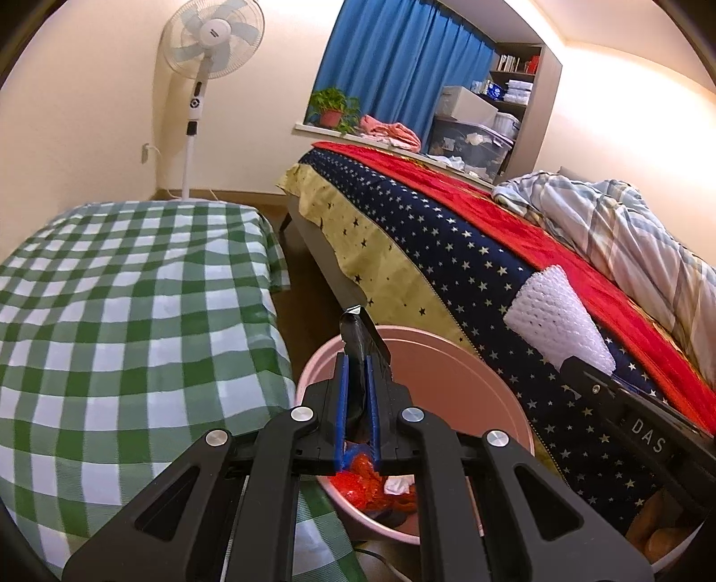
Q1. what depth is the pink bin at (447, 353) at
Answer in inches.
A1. The pink bin at (447, 353) sits about 13.0 inches away.

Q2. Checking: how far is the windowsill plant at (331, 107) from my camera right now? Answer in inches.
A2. Depth: 56.8 inches.

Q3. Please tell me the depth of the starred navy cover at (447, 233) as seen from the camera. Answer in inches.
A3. It's 14.8 inches away.

